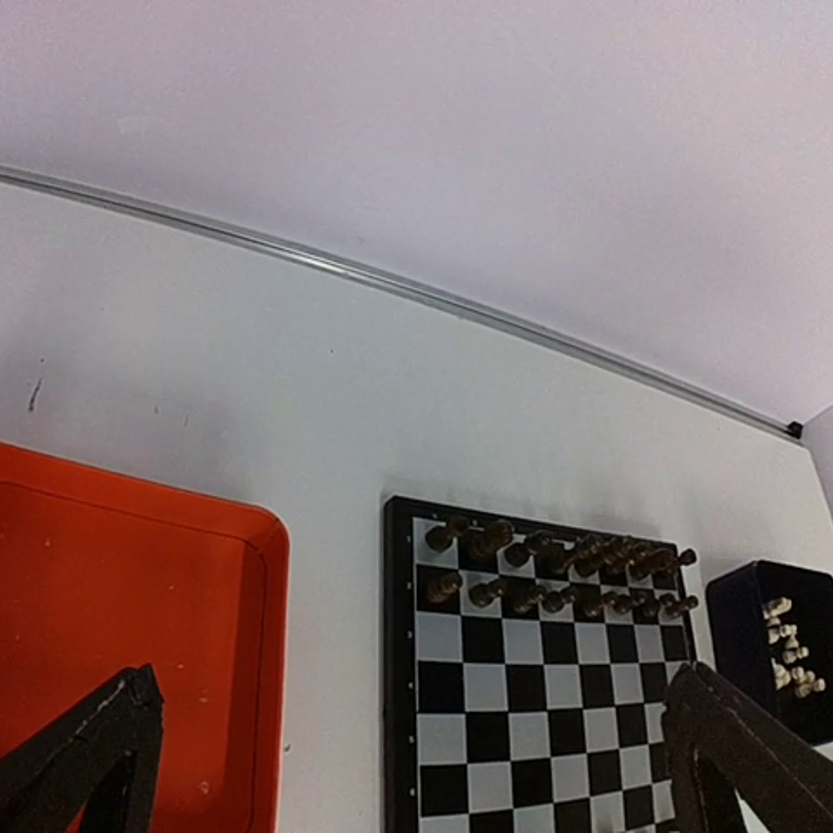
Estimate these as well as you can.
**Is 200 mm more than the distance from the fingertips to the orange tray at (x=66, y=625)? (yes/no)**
no

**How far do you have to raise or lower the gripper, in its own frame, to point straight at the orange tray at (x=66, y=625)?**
132 mm down

